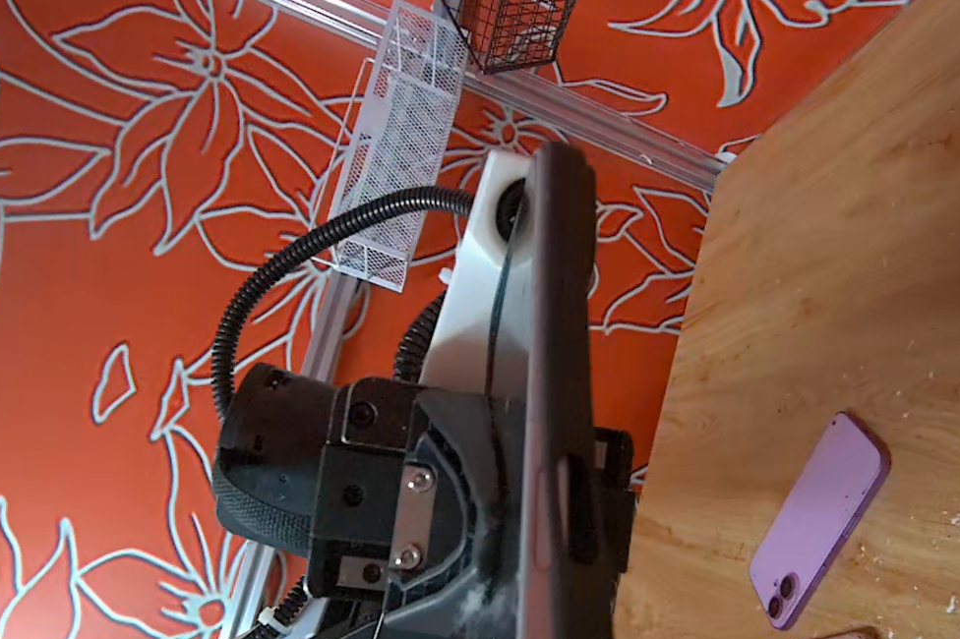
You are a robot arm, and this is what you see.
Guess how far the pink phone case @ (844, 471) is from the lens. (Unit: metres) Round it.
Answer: 0.46 metres.
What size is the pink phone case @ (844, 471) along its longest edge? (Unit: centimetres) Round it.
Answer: I make the pink phone case @ (844, 471) about 14 centimetres.
